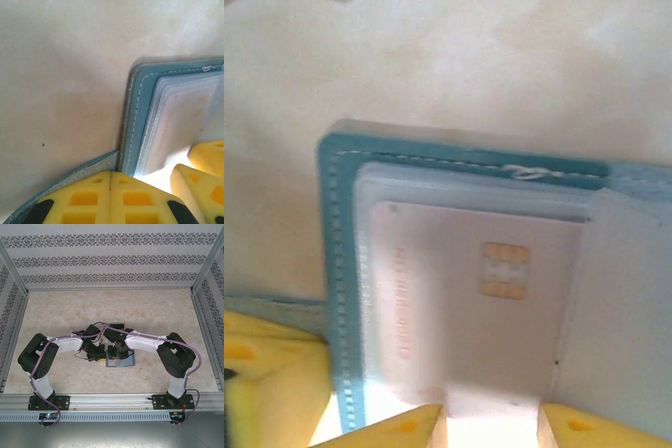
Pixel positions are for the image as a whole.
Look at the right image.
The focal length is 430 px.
Input: where's the pale credit card seen at <469, 302> from the tool tip, lateral vertical and depth
[A] left 5 mm, down 27 mm, forward 6 mm
[B] left 5 mm, up 27 mm, forward 6 mm
Output: [B]
